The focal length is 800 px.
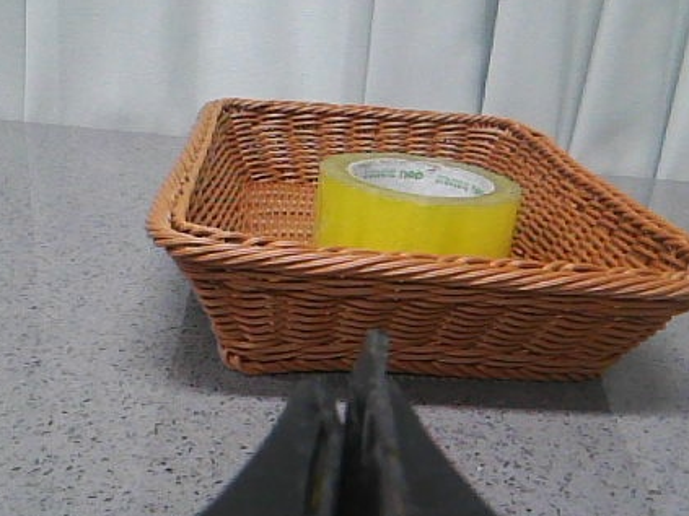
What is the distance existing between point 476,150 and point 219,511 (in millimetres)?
553

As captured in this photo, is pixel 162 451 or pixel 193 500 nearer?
pixel 193 500

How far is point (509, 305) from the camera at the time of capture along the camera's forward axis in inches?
12.23

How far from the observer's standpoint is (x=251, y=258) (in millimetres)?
288

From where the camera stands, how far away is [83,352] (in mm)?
346

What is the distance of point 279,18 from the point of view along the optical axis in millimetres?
736

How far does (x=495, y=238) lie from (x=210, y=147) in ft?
0.580

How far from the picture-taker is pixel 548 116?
780 mm

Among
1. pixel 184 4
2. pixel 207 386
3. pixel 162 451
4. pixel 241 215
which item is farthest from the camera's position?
pixel 184 4

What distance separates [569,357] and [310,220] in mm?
222

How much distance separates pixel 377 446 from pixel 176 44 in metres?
0.699

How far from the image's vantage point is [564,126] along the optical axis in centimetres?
79.0

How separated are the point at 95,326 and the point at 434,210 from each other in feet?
0.550

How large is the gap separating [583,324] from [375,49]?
483 mm

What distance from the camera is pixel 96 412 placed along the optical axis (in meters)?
0.304

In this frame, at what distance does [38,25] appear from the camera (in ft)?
2.364

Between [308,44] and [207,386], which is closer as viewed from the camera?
[207,386]

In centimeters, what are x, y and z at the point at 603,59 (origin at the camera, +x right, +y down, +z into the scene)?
(24.8, -19.0, 76.4)

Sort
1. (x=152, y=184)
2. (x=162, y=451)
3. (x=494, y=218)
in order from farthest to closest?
(x=152, y=184) → (x=494, y=218) → (x=162, y=451)

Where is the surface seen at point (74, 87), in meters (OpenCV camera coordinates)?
(-0.250, -0.158, 0.745)

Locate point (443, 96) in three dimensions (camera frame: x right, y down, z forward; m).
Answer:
(0.096, -0.156, 0.770)

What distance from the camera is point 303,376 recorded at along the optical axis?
342mm

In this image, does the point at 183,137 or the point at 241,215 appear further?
the point at 183,137
